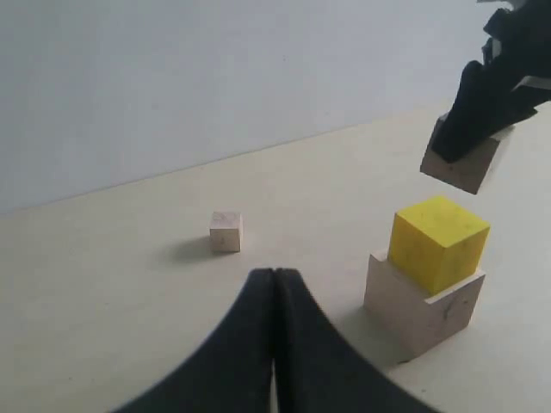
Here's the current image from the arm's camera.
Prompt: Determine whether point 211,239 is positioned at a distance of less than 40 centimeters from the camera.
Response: no

